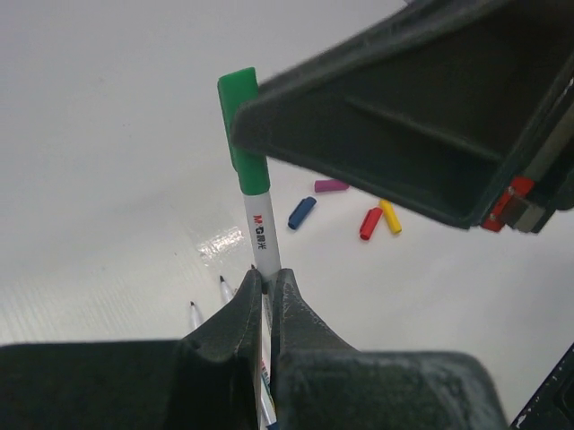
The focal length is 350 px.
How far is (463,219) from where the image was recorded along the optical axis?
11.1cm

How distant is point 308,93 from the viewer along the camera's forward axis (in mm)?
101

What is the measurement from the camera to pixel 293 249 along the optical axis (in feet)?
1.16

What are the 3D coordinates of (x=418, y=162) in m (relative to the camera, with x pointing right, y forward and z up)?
(0.040, 0.111, 0.018)

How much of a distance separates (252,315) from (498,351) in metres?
0.36

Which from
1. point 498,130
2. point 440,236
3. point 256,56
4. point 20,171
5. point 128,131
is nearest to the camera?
point 498,130

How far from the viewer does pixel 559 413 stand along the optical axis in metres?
0.33

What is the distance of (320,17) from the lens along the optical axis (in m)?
0.56

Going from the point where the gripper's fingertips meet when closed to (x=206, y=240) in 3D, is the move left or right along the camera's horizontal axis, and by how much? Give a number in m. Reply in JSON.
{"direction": "left", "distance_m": 0.073}

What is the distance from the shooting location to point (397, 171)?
0.370 ft

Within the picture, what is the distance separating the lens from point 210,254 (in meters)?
0.33

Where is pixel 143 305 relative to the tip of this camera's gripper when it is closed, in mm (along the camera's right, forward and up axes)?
(-116, 145, -49)

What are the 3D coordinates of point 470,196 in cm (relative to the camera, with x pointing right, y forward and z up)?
(5.6, 10.9, 0.7)

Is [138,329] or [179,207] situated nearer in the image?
[138,329]

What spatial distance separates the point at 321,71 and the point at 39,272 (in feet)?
0.98

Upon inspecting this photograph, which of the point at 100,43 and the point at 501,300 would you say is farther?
the point at 100,43

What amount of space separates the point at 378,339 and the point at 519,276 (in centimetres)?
20.8

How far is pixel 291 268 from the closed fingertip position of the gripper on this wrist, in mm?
196

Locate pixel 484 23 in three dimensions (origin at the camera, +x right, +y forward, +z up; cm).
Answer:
(5.2, 9.2, 5.2)

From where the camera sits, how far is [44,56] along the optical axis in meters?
0.39

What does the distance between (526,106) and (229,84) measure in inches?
3.35

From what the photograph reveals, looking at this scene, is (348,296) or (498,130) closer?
(498,130)

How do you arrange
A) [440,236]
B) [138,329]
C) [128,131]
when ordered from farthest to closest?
1. [440,236]
2. [128,131]
3. [138,329]

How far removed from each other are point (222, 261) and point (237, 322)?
0.24 meters

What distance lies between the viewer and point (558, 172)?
0.10 meters

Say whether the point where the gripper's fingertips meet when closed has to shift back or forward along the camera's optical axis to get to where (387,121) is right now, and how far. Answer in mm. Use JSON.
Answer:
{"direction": "back", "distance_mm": 43}

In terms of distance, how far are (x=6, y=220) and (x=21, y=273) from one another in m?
0.05
